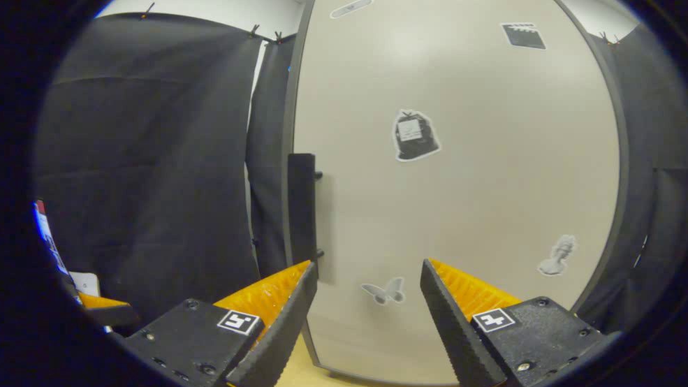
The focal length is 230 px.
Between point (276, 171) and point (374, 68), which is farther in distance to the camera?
point (276, 171)

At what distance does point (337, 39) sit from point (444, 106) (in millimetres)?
152

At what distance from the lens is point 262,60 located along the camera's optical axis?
685 mm

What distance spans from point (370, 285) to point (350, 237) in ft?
0.210

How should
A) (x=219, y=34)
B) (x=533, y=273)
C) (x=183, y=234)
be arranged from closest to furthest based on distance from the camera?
(x=533, y=273) → (x=183, y=234) → (x=219, y=34)

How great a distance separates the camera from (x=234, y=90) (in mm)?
605

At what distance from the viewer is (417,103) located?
0.176m

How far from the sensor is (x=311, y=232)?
0.647 feet

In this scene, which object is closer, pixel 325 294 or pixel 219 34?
pixel 325 294

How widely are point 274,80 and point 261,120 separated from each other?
0.193m

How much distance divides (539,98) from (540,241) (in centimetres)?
14.9

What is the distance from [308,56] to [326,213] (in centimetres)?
20.4

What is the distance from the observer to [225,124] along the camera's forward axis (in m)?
0.569

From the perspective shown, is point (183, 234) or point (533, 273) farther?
point (183, 234)

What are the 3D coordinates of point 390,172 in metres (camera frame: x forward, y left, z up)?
(0.194, -0.041, 0.020)

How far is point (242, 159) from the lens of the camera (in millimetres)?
581

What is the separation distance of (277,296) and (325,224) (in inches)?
5.00

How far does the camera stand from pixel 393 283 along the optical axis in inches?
8.10

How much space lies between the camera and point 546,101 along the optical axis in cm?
12.1

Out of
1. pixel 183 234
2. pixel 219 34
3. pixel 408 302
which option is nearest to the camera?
pixel 408 302

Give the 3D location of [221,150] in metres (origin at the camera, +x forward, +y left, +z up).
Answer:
(0.550, 0.347, 0.128)

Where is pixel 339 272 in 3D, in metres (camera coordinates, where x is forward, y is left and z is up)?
(0.228, 0.006, -0.096)

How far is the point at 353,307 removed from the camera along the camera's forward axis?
0.750 feet
